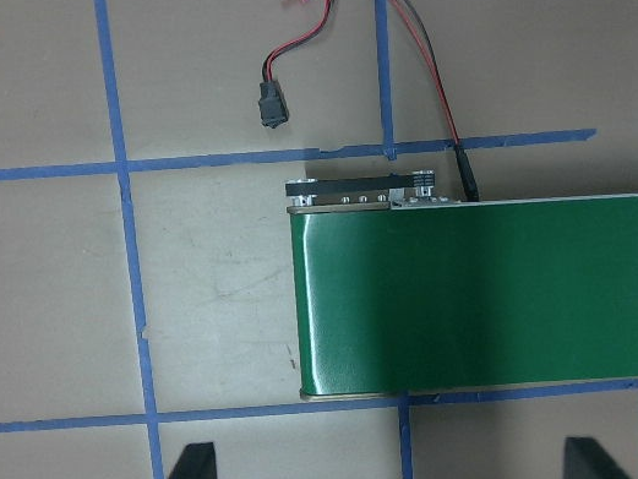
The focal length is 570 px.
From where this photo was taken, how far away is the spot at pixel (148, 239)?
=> 52.4cm
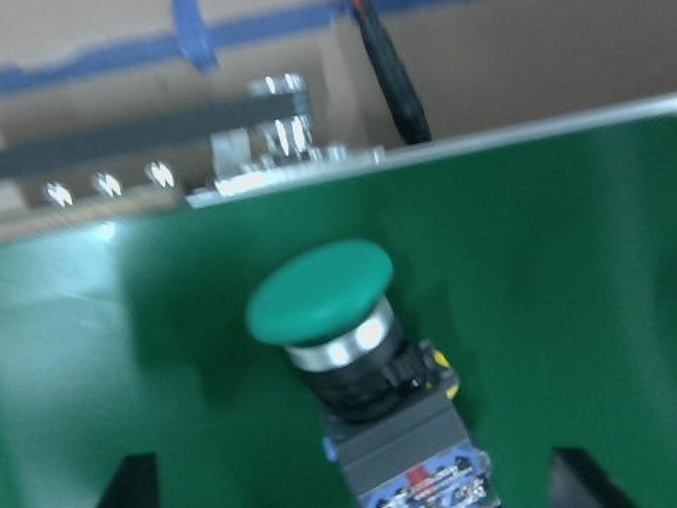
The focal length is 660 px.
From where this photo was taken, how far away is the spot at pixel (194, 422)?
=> 18.3cm
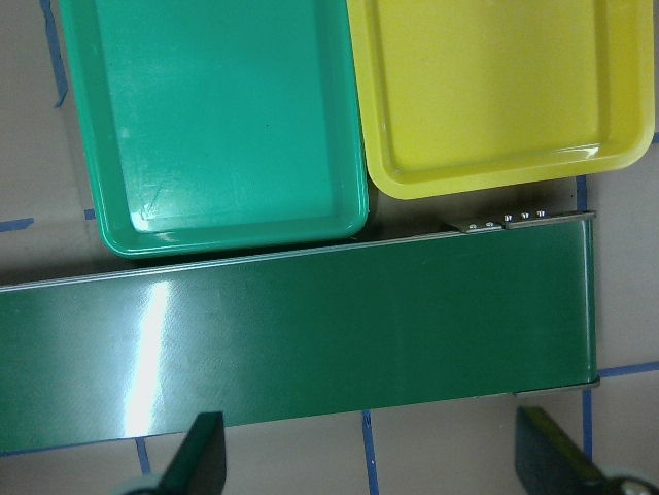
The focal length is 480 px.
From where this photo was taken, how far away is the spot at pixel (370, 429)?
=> 51.5cm
